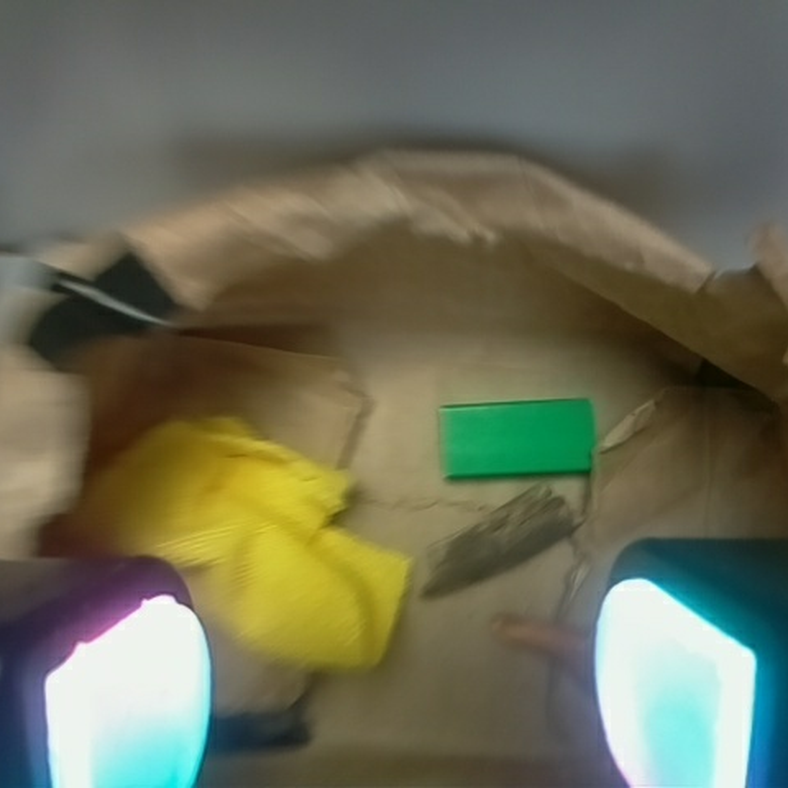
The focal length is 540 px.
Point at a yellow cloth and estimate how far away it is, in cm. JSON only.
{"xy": [261, 534], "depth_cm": 19.1}
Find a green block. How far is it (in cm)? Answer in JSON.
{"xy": [514, 439], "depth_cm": 21.8}
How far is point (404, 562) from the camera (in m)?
0.218
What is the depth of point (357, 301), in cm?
21.5
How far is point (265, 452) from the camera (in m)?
0.204
